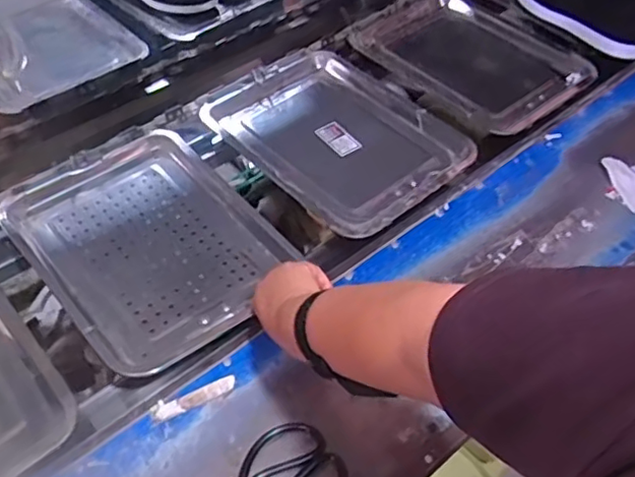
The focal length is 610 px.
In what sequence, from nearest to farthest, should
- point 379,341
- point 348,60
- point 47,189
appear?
point 379,341, point 47,189, point 348,60

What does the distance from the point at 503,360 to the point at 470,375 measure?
0.082 feet

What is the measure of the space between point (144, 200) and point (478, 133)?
49.7 centimetres

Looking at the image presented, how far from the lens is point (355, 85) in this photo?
1.011 meters

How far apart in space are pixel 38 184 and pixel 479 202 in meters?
0.618

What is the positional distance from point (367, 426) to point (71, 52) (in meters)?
0.837

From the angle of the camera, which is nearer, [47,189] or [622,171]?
[47,189]

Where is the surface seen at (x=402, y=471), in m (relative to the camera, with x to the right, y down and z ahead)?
(0.090, 0.245, 0.634)

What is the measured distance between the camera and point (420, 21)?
46.61 inches

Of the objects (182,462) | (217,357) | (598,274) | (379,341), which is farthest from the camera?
(217,357)

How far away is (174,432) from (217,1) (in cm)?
83.7

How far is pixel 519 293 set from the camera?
32.6 centimetres

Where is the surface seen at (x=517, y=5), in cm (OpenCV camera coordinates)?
(39.6, -46.0, 120.8)

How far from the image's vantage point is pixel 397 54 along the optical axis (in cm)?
109.2

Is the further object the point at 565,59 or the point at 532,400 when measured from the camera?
the point at 565,59

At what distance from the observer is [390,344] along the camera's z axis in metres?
0.404

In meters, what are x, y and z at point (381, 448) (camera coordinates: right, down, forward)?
(0.070, 0.228, 0.656)

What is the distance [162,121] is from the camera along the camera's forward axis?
0.942m

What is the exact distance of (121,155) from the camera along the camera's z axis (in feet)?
2.892

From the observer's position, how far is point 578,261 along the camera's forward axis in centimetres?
83.7

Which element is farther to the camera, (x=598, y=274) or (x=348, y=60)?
(x=348, y=60)

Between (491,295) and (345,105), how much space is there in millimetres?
686

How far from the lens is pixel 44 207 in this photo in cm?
81.3
